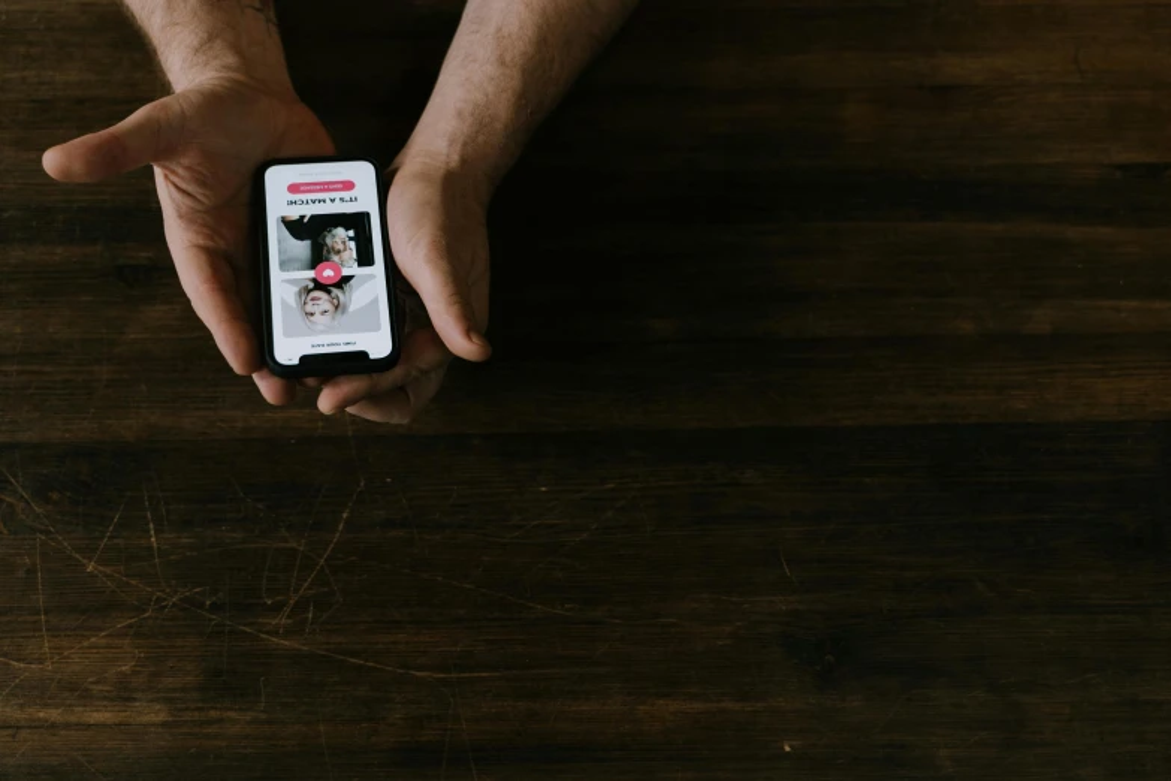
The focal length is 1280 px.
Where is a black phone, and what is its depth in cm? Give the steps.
Position in the image: (325, 268)
Opposite edges: (313, 157), (335, 374)
Span in pixels = sqrt((335 - 313)^2 + (374 - 157)^2) = 218 px
True span: about 14.0 cm
Distance from the camera = focal length * true span / span in pixels = 1280 * 14.0 / 218 = 82.2 cm
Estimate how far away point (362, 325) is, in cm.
81.5
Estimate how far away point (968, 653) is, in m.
0.87
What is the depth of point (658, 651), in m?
0.86
